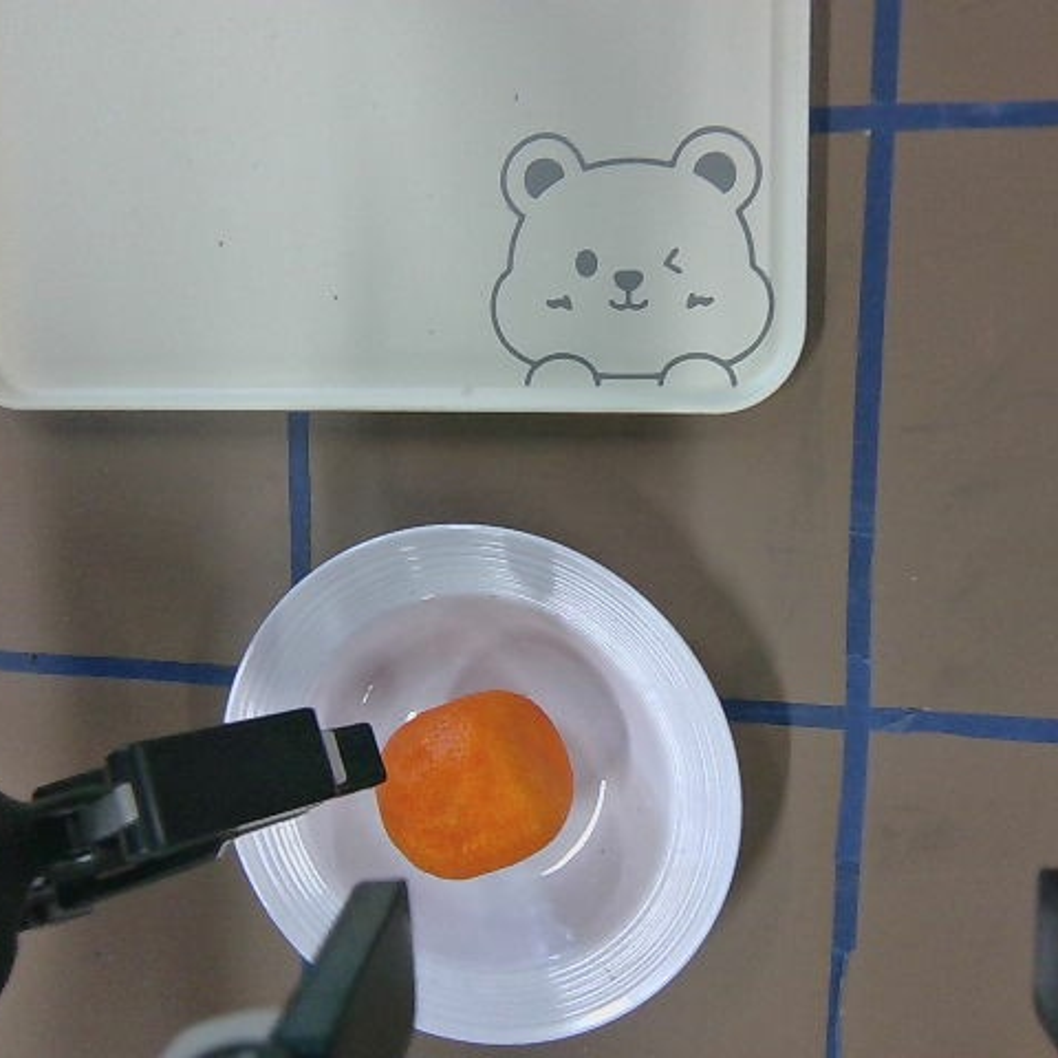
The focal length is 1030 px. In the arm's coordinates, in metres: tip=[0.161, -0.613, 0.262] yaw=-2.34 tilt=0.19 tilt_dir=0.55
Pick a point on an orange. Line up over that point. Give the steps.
Orange: pixel (477, 792)
Spot straight below the gripper: (793, 626)
Offset right in the picture ≈ -0.115 m
Offset up in the picture ≈ -0.053 m
Picture right, in the arm's axes = (cos(yaw), sin(yaw)) = (cos(-2.34), sin(-2.34)) = (-0.696, -0.718)
Picture up, in the arm's axes = (-sin(yaw), cos(yaw)) = (0.718, -0.696)
Move = offset right × picture right + offset up × picture up = -0.115 × (-0.696, -0.718) + (-0.053) × (0.718, -0.696) = (0.042, 0.119) m
New position = tip + move = (0.161, -0.613) + (0.042, 0.119) = (0.203, -0.494) m
Distance to move = √(0.042² + 0.119²) = 0.126 m
Lined up already (within 0.02 m)? 0.126 ≥ 0.02, so no
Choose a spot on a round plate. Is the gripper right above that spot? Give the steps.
Round plate: pixel (541, 948)
Spot straight below the gripper: (793, 626)
Offset right in the picture ≈ -0.108 m
Offset up in the picture ≈ -0.140 m
Picture right, in the arm's axes = (cos(yaw), sin(yaw)) = (cos(-2.34), sin(-2.34)) = (-0.696, -0.718)
Picture up, in the arm's axes = (-sin(yaw), cos(yaw)) = (0.718, -0.696)
Move = offset right × picture right + offset up × picture up = -0.108 × (-0.696, -0.718) + (-0.140) × (0.718, -0.696) = (-0.025, 0.175) m
New position = tip + move = (0.161, -0.613) + (-0.025, 0.175) = (0.136, -0.438) m
Distance to move = √((-0.025)² + 0.175²) = 0.177 m
Lined up (within 0.02 m)? 0.177 ≥ 0.02, so no
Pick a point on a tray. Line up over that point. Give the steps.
Tray: pixel (243, 203)
Spot straight below the gripper: (793, 626)
Offset right in the picture ≈ -0.229 m
Offset up in the picture ≈ 0.182 m
Picture right, in the arm's axes = (cos(yaw), sin(yaw)) = (cos(-2.34), sin(-2.34)) = (-0.696, -0.718)
Picture up, in the arm's axes = (-sin(yaw), cos(yaw)) = (0.718, -0.696)
Move = offset right × picture right + offset up × picture up = -0.229 × (-0.696, -0.718) + 0.182 × (0.718, -0.696) = (0.290, 0.038) m
New position = tip + move = (0.161, -0.613) + (0.290, 0.038) = (0.451, -0.575) m
Distance to move = √(0.290² + 0.038²) = 0.292 m
Lined up already (within 0.02 m)? 0.292 ≥ 0.02, so no
